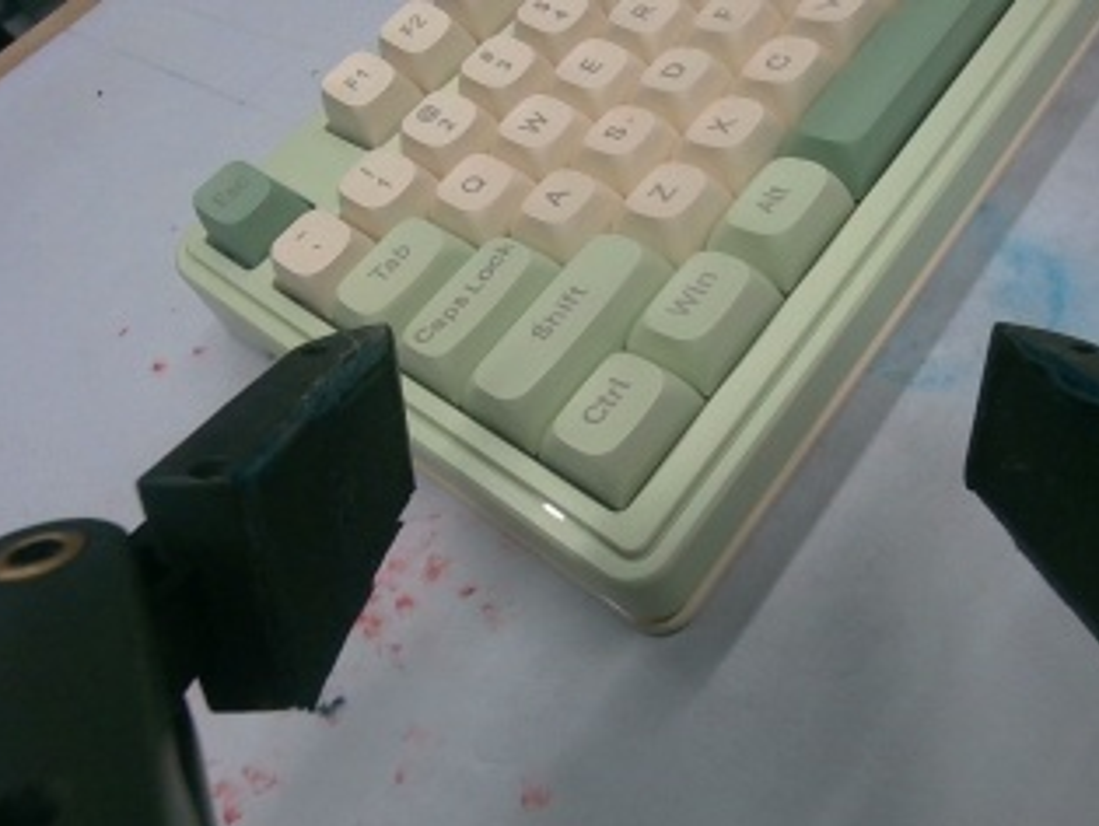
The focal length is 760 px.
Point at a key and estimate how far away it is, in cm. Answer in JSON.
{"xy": [628, 414], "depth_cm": 11.6}
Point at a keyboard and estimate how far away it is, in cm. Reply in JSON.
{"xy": [638, 197], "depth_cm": 13.8}
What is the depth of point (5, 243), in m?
0.252
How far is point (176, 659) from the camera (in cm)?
6.8
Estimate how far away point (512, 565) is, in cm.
14.1
